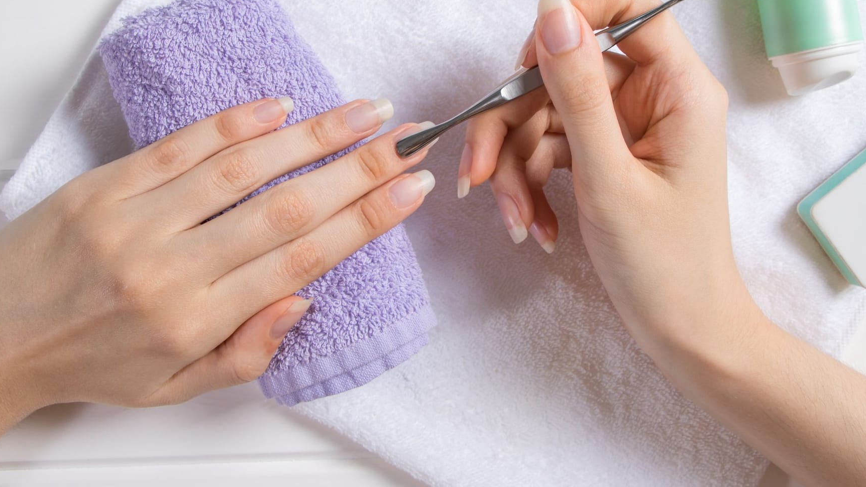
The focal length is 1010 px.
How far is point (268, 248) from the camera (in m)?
0.323
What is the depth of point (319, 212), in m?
0.322
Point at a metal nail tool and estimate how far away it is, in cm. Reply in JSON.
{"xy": [534, 76], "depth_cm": 33.1}
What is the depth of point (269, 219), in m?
0.319
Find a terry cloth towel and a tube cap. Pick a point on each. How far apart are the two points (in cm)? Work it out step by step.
Terry cloth towel: at (241, 71), depth: about 32.5 cm
Tube cap: at (818, 67), depth: about 35.4 cm
Difference across the image: about 19.8 cm
Depth difference = 35.4 - 32.5 = 2.9 cm
Total distance = sqrt(difference across the image^2 + depth difference^2) = sqrt(19.8^2 + 2.9^2) = 20.0 cm
